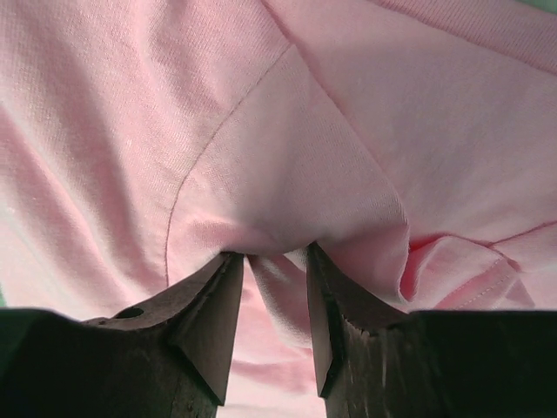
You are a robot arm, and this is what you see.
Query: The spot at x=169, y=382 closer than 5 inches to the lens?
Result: yes
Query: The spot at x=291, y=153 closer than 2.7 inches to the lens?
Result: no
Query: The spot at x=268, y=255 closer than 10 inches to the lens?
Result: yes
